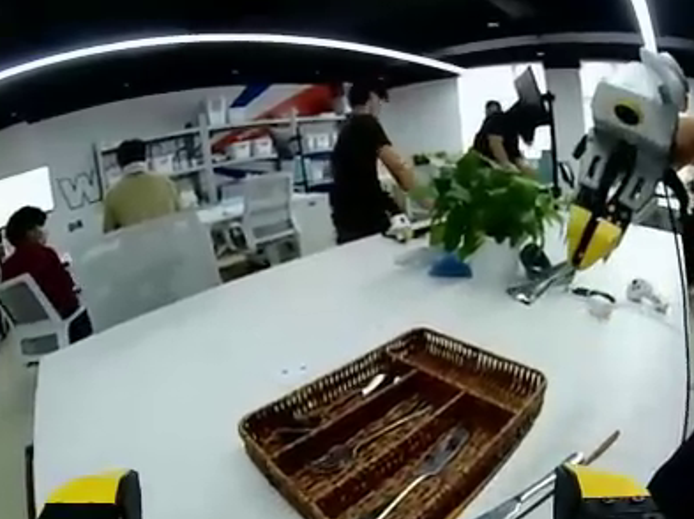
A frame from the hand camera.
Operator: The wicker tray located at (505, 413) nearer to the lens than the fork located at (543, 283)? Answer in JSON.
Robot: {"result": true}
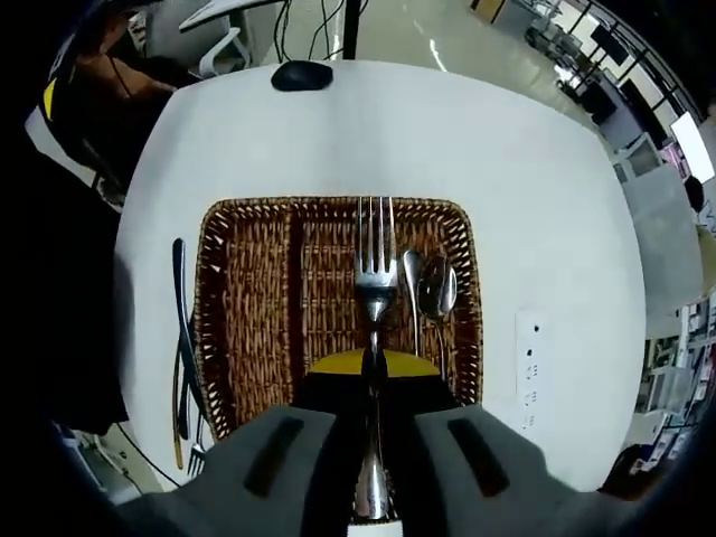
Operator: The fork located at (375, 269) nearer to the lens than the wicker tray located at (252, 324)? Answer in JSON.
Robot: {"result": true}
